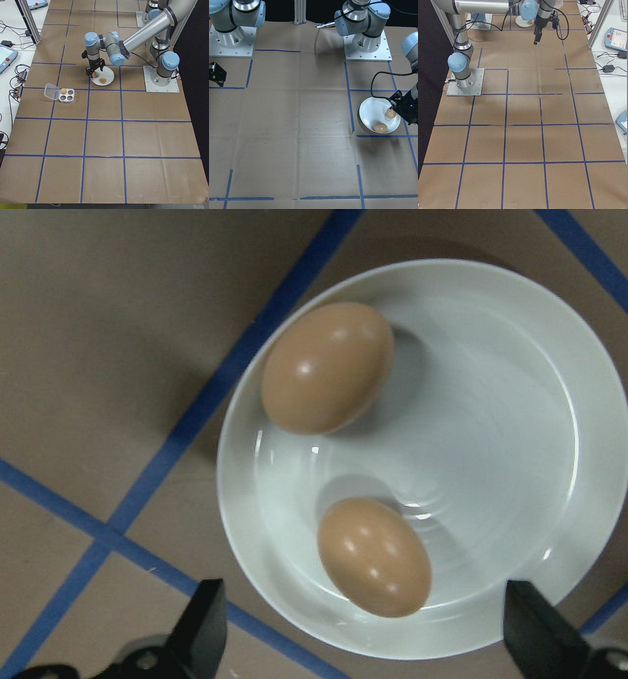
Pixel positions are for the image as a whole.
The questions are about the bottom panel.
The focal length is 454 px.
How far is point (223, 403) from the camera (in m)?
0.203
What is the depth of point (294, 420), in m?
0.177
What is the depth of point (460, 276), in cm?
18.5
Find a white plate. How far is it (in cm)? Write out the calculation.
Pixel: (509, 403)
Edges: (422, 260), (422, 658)
Span in pixels = 658 − 260 = 398 px
Actual span ≈ 19.0 cm
Depth = focal length × actual span ÷ span in pixels = 454 × 19.0 ÷ 398 = 21.7 cm
